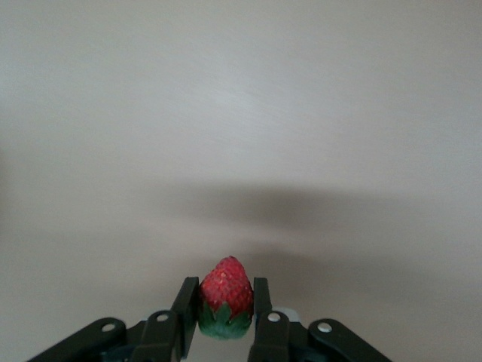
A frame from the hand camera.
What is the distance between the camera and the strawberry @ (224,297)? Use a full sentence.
Judging by eye, the strawberry @ (224,297) is 5.3 inches from the camera.

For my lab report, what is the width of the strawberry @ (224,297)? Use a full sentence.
The real width of the strawberry @ (224,297) is roughly 1.0 inches.

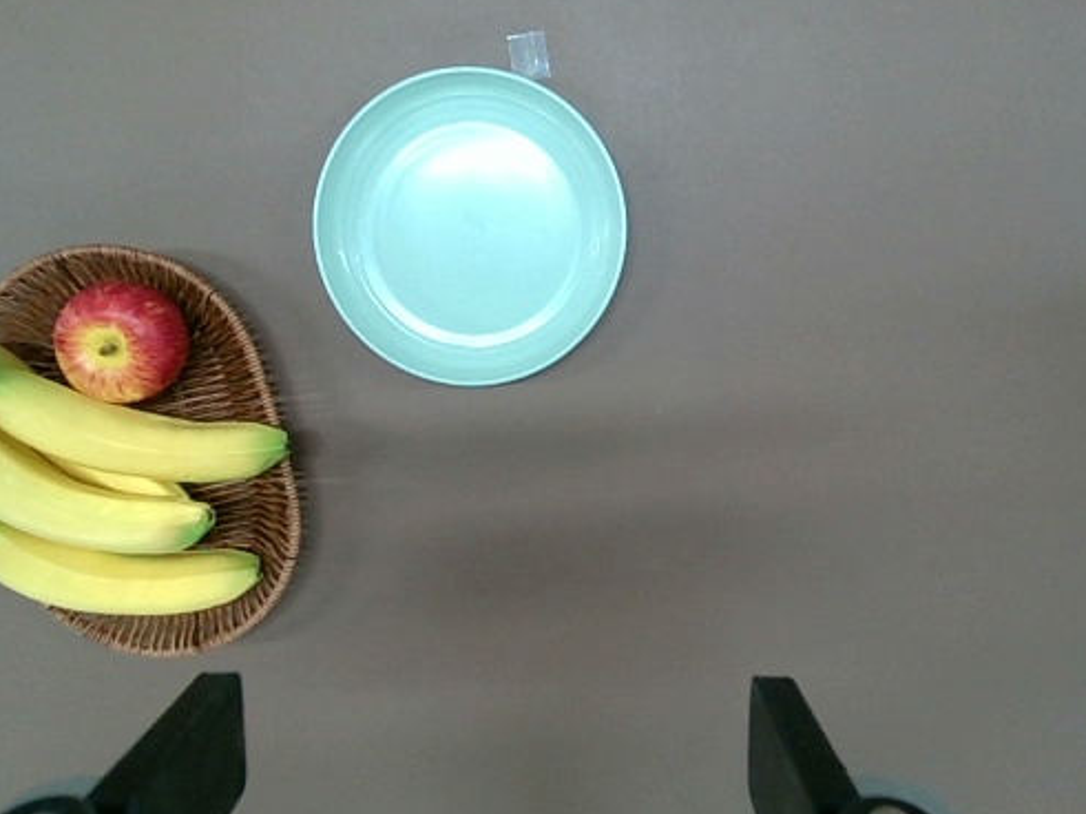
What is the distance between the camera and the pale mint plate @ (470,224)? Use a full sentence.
Judging by eye, the pale mint plate @ (470,224) is 21.8 inches from the camera.

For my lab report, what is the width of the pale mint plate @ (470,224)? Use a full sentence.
The real width of the pale mint plate @ (470,224) is roughly 7.8 inches.

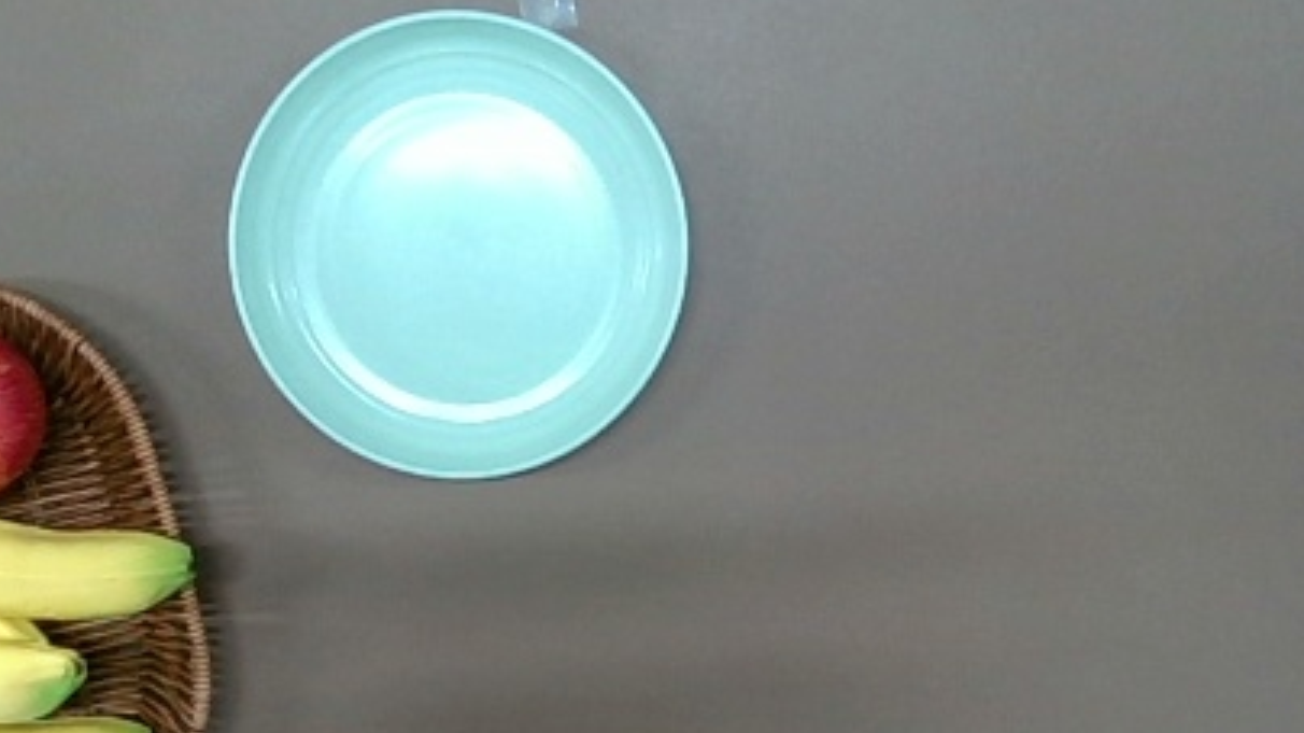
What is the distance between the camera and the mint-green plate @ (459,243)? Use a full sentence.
Judging by eye, the mint-green plate @ (459,243) is 21.7 inches from the camera.

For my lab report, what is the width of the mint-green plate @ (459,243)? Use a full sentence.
The real width of the mint-green plate @ (459,243) is roughly 7.8 inches.

